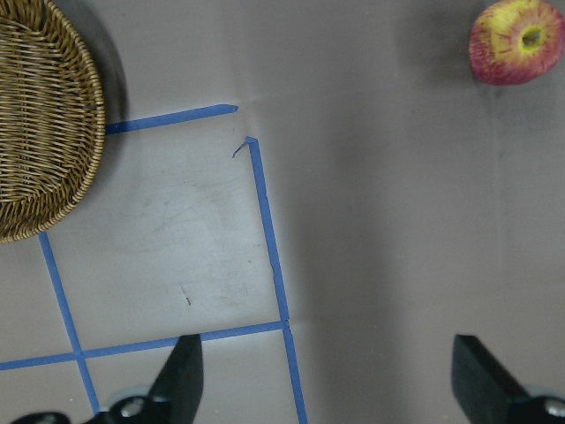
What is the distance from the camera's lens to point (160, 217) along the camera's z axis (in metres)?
0.425

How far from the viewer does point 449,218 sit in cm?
42.4

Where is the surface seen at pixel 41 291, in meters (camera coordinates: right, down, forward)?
(-0.264, 0.085, 0.442)

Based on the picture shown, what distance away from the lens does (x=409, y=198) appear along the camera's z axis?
16.53 inches

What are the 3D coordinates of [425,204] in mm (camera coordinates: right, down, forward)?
(144, -9, 421)

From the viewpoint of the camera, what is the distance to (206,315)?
0.448 meters

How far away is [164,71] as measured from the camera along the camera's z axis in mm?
395

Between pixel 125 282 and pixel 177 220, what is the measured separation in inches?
3.55

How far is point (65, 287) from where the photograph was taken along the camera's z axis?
17.38 inches

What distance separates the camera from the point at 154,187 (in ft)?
1.373

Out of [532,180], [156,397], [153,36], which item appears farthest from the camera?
[532,180]

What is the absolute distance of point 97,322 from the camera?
0.450m

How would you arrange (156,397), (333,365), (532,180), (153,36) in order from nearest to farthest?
(156,397) < (153,36) < (532,180) < (333,365)

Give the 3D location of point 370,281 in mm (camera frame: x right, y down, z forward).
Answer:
(91, 73, 438)

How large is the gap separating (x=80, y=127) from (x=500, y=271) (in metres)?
0.454

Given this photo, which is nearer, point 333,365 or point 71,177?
point 71,177

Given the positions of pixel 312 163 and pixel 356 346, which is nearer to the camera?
pixel 312 163

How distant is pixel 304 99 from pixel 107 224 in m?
0.240

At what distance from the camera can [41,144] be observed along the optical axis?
40.3cm

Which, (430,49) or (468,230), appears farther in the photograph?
(468,230)

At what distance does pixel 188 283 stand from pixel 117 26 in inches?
10.41

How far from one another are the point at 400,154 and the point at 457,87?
3.28 inches

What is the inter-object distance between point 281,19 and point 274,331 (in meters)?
0.319
